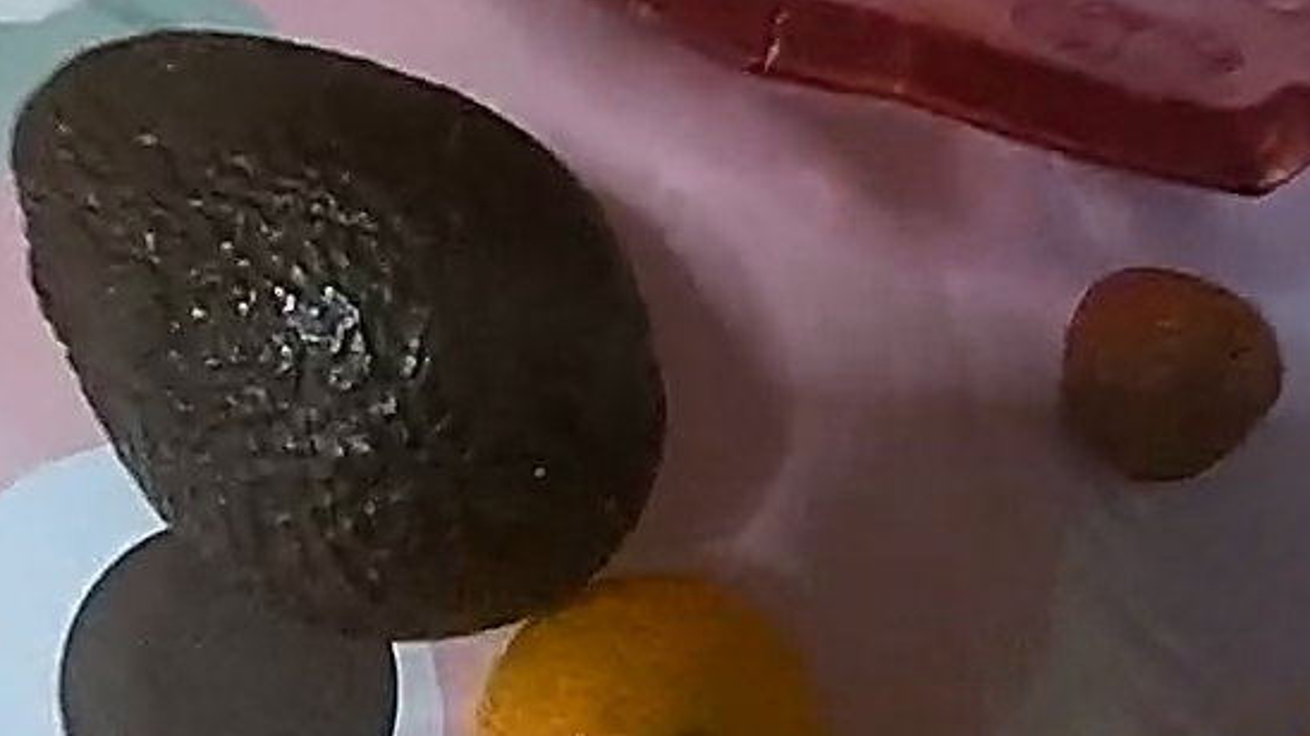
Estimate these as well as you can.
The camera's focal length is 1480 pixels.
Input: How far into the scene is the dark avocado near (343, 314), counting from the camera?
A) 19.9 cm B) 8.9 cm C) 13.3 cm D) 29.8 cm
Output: C
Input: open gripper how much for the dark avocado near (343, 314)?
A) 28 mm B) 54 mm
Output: B
